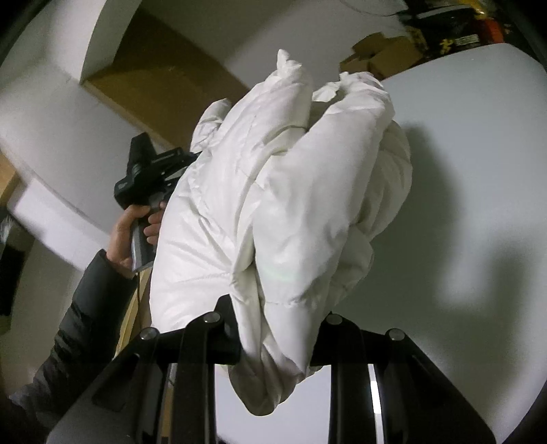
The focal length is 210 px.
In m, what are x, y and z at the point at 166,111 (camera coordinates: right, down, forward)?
(-0.534, -0.596, 0.882)

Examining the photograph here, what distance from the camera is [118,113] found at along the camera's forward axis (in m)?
0.696

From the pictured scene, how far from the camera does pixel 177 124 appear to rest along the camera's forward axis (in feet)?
3.044

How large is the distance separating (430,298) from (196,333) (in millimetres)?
204

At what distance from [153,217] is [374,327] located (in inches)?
13.85

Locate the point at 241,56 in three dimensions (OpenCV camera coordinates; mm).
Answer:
(-222, -1415, 1316)

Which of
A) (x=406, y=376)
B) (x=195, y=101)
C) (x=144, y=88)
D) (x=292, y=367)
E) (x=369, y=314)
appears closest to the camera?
(x=406, y=376)

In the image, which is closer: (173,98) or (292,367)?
(292,367)

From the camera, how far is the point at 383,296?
191mm

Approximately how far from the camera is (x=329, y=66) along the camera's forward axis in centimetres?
124.8

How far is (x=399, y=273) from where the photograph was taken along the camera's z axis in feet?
0.627

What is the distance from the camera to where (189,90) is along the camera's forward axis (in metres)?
1.036

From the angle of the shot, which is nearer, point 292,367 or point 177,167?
point 292,367

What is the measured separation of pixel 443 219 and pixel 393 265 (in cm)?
8.2

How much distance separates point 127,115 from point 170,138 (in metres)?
0.263

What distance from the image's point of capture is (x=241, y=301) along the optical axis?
7.3 cm

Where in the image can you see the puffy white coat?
[280, 205]

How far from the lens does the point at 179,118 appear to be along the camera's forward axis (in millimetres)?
943
